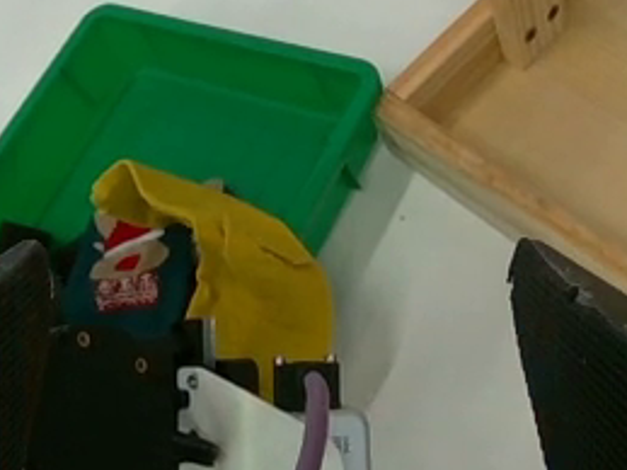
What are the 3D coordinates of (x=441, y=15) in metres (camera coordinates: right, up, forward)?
(0.090, 0.155, 0.658)

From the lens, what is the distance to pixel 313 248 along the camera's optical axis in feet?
1.903

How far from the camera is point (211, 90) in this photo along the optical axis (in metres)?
0.687

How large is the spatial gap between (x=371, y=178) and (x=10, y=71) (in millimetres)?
342

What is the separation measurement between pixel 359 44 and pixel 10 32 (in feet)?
1.046

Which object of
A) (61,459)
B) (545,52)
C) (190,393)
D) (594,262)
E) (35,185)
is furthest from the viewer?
(35,185)

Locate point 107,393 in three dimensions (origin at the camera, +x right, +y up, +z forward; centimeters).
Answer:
(-5.9, -4.5, 27.4)

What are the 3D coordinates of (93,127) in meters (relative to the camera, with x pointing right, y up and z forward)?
(-0.165, 0.081, 0.699)

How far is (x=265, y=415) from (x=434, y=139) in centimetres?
26.8

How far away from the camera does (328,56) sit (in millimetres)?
592

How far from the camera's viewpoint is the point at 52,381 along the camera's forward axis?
261mm

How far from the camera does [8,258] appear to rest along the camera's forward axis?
137mm

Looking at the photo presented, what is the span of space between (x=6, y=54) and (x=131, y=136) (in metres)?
0.174

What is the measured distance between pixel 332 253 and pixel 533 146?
0.459 ft

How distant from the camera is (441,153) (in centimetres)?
54.6

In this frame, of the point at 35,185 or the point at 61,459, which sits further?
the point at 35,185

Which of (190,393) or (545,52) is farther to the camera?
(545,52)

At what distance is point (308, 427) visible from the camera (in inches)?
12.47

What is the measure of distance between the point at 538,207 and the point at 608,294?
1.309 ft

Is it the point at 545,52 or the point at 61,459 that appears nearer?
the point at 61,459

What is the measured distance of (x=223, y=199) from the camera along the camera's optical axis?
0.534 m

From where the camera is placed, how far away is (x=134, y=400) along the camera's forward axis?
0.279 m

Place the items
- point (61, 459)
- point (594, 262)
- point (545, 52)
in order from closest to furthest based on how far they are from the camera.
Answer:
point (61, 459) → point (594, 262) → point (545, 52)
